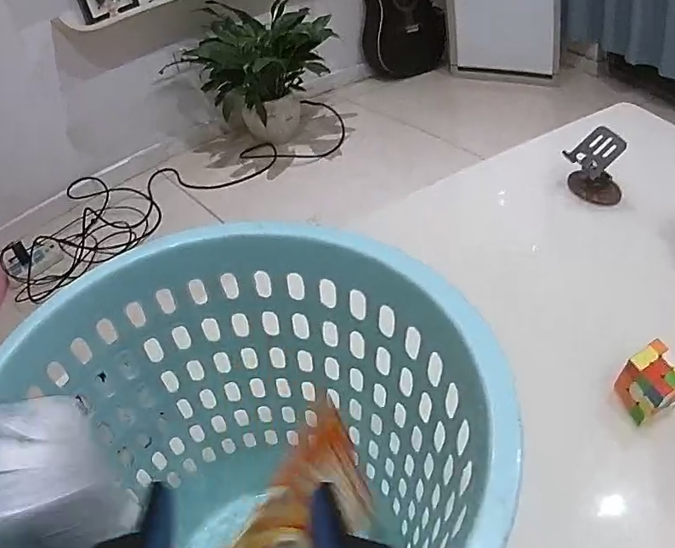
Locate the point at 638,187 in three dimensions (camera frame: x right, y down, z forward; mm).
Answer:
(504, -165, 767)

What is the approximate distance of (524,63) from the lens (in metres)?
2.084

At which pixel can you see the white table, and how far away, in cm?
(587, 298), 59.2 cm

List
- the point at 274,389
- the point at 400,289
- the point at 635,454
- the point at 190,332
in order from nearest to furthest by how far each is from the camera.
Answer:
the point at 400,289 < the point at 190,332 < the point at 274,389 < the point at 635,454

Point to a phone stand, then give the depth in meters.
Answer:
[597, 162], 0.717 meters

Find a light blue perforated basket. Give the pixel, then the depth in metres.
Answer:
(467, 366), 0.218 metres

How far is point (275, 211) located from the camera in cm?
149.4

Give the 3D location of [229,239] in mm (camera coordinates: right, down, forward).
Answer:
(-62, -21, 299)

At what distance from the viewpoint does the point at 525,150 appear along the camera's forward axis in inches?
33.74

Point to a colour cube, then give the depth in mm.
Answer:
(655, 381), 437 mm

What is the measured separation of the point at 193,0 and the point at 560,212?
1.462 meters

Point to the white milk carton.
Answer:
(33, 471)

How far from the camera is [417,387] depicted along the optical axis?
0.277 meters

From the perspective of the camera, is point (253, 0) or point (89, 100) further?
point (253, 0)

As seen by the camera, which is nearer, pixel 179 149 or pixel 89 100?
pixel 89 100

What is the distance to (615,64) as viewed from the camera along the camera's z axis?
212.8 cm

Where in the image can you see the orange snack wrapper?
[306,495]

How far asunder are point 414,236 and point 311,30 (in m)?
1.103

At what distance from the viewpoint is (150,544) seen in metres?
0.083

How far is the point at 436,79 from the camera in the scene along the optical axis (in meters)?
2.156

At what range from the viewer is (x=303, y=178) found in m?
1.607

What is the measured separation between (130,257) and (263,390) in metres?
0.139

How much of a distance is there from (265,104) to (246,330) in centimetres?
146.5
